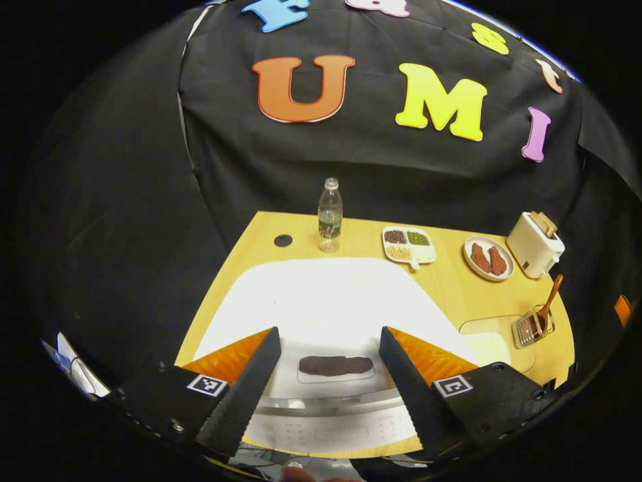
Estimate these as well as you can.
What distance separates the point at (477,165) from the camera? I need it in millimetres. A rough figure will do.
582mm, roughly.
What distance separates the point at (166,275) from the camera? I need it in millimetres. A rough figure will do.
629mm, roughly.
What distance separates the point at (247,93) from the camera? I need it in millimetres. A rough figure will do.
494mm, roughly.
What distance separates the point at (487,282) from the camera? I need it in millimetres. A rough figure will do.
454mm, roughly.
